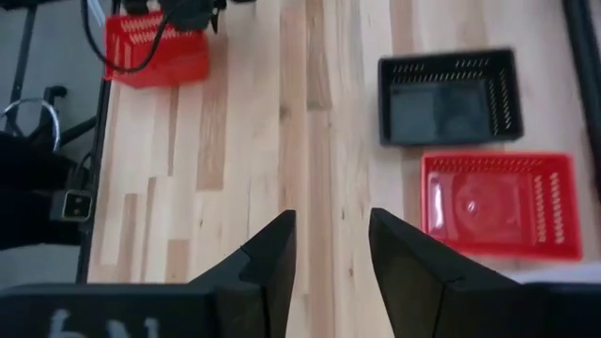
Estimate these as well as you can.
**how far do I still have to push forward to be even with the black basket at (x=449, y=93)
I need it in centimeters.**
Approximately 34.5 cm.

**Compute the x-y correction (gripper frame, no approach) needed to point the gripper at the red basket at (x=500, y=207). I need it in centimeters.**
It's 24.4 cm right and 12.7 cm down.

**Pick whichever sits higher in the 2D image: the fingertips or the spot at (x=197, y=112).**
In the 2D image, the spot at (x=197, y=112) appears higher than the fingertips.

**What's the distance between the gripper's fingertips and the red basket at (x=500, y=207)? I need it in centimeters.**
Roughly 37.3 cm.

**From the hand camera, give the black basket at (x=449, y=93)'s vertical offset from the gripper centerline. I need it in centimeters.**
0.8 cm up.

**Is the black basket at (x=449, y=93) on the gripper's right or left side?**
Hmm, right.

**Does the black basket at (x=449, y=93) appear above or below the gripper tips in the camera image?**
In the camera image, the black basket at (x=449, y=93) is above the gripper tips.

